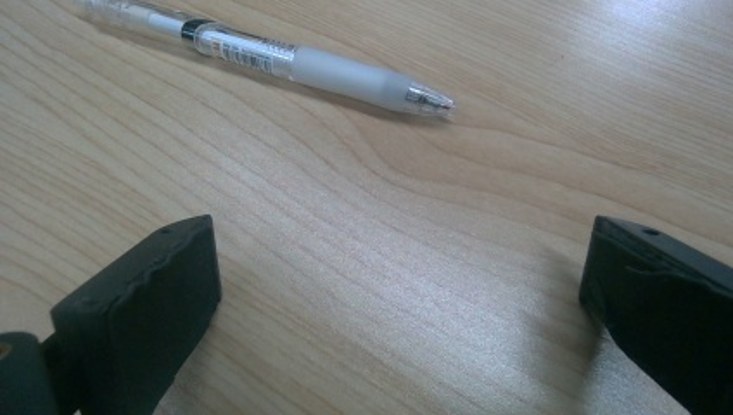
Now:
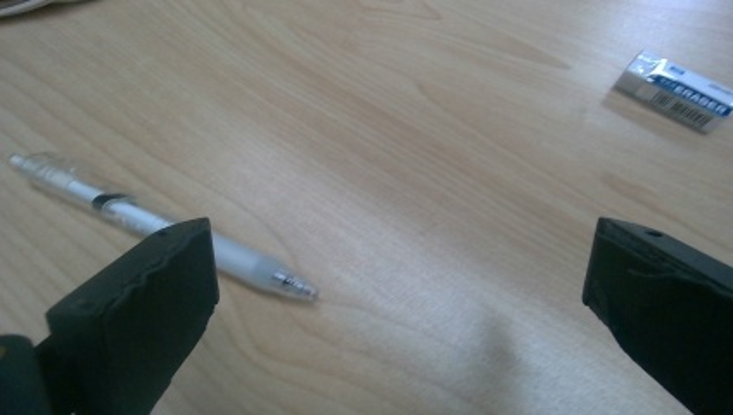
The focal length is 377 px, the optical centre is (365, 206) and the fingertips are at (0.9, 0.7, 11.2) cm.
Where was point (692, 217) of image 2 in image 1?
out of view
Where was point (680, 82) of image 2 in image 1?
out of view
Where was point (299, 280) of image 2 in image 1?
[438, 95]
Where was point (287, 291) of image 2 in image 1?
[422, 110]
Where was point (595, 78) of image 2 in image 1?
out of view
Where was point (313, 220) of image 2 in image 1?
[430, 55]
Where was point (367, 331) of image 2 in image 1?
[513, 150]
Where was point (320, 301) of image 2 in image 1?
[454, 124]
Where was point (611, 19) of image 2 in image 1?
out of view
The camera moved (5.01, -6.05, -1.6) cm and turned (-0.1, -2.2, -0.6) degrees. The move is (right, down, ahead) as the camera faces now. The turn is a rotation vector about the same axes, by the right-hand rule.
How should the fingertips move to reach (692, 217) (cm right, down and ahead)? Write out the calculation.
In image 1: out of view, so can't triangulate
Depth by eye: about 14.6 cm
Right of the camera = (x - centre x) * depth / focal length = (692 - 365) * 14.6 / 377 = 12.7 cm
Down from the camera = (y - centre y) * depth / focal length = (217 - 206) * 14.6 / 377 = 0.4 cm
Offset = (right, down, depth) - fingertips = (12.7, 0.4, 14.6) - (0.9, 0.7, 11.2) = (11.8, -0.3, 3.4) cm
Between the fingers? no
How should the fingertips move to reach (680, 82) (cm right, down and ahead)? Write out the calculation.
In image 1: out of view, so can't triangulate
Depth by eye: about 16.3 cm
Right of the camera: about 13.7 cm
Down from the camera: about -5.5 cm
Offset = (right, down, depth) - fingertips = (13.7, -5.5, 16.3) - (0.9, 0.7, 11.2) = (12.8, -6.2, 5.1) cm
Between the fingers? no
